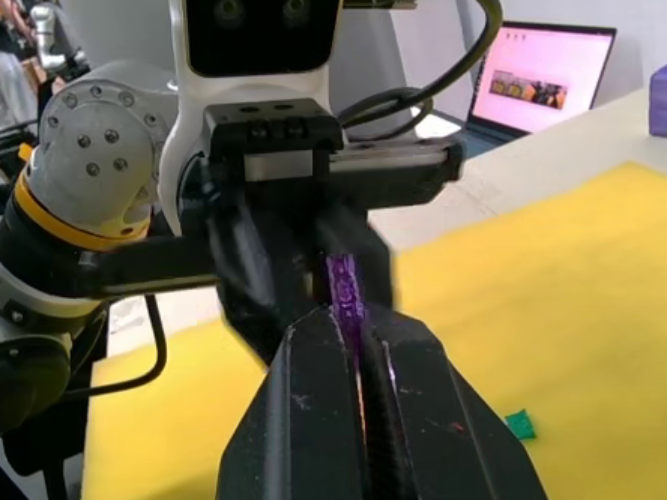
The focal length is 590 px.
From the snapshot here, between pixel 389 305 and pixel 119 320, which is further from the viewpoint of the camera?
pixel 119 320

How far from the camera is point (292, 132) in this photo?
16.3cm

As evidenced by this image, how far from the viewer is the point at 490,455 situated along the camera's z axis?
6.4 centimetres

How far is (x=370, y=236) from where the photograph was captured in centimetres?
14.5

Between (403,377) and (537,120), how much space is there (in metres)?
1.04

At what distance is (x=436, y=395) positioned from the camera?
0.07 metres

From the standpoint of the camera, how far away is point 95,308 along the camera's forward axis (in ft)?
0.97

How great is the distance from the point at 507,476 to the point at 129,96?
21.9 cm

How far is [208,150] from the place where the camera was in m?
0.17

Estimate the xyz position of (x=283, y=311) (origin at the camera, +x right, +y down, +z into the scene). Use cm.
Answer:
(-1.1, 1.3, 12.5)

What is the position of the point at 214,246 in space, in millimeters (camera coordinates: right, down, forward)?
(-32, -1, 155)

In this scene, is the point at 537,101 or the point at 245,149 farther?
the point at 537,101

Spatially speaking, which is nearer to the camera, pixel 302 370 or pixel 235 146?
pixel 302 370

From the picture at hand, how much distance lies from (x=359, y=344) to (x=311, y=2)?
115 millimetres

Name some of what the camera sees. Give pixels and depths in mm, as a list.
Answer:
- purple fuse (343, 284): 103 mm

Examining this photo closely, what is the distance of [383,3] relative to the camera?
182 millimetres

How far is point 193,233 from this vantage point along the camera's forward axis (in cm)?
17.0
